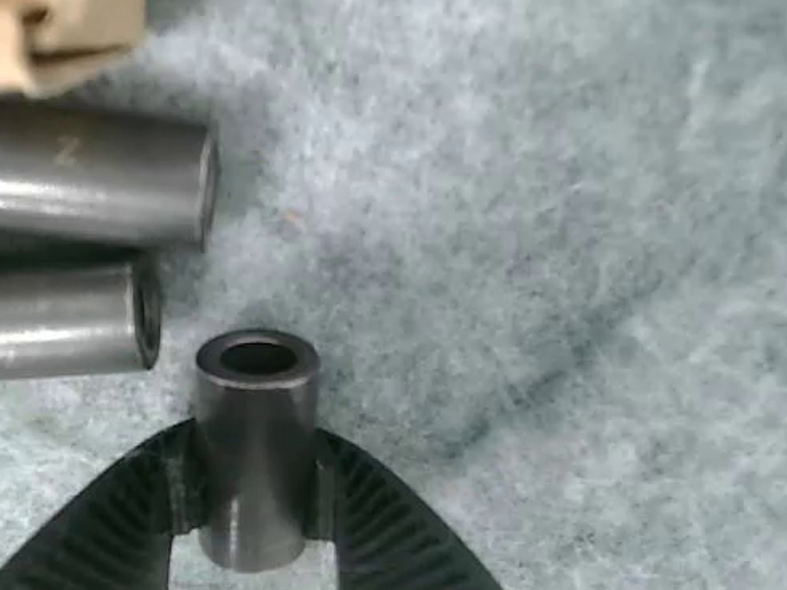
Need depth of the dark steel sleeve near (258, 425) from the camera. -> The depth is 10.0 cm.
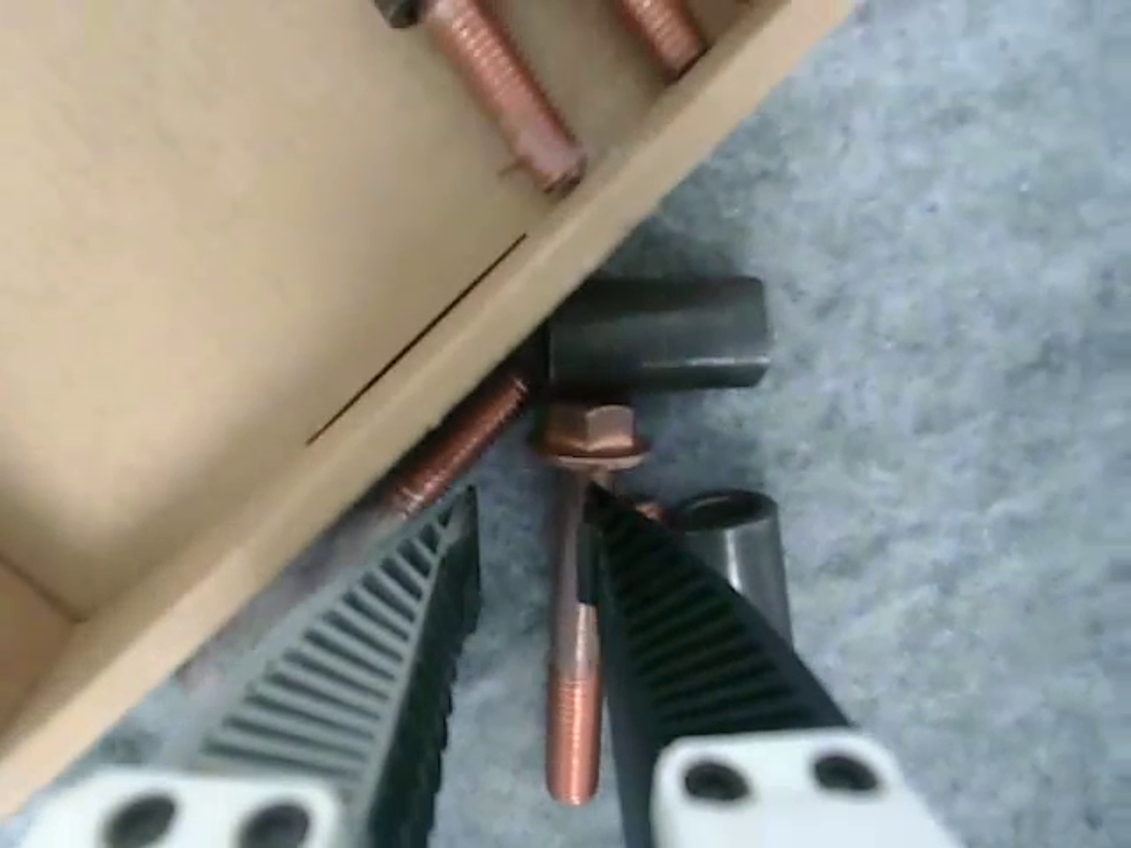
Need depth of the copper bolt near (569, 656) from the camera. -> The depth is 14.0 cm.
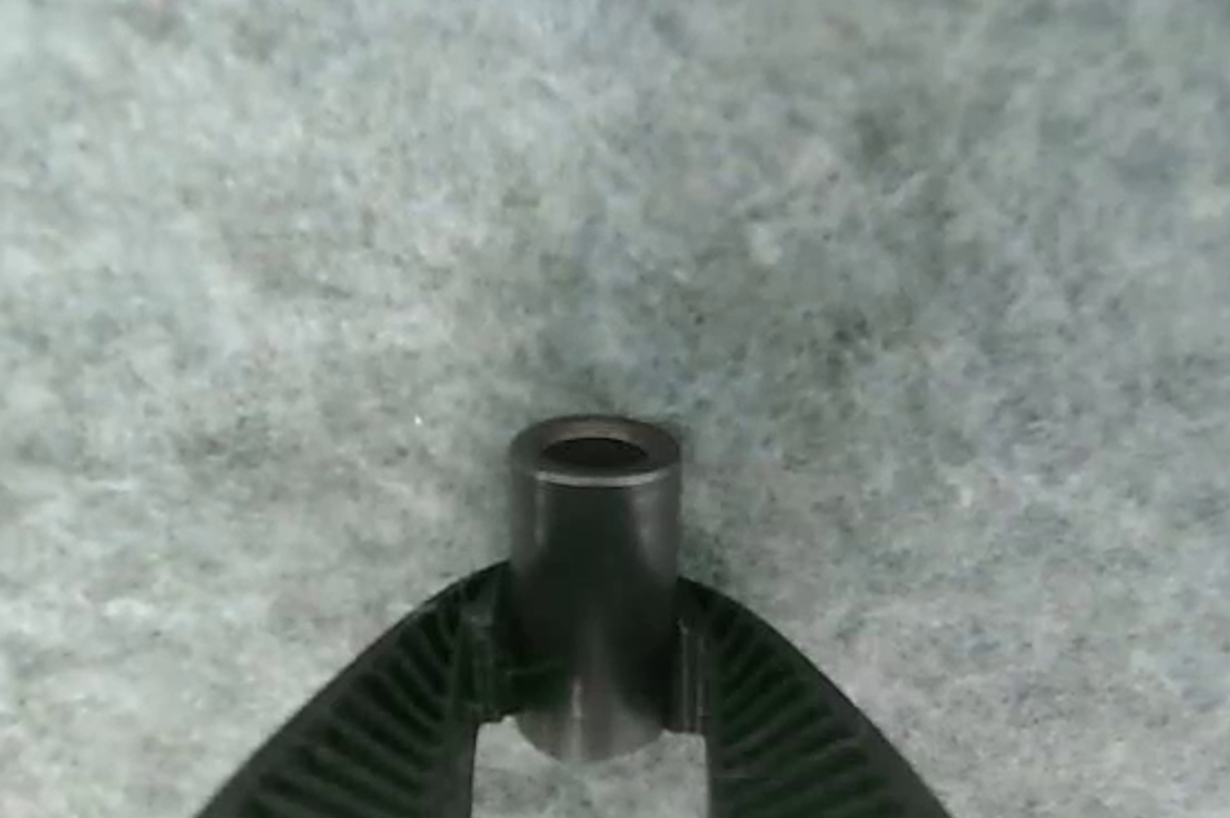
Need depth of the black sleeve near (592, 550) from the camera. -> The depth is 10.2 cm.
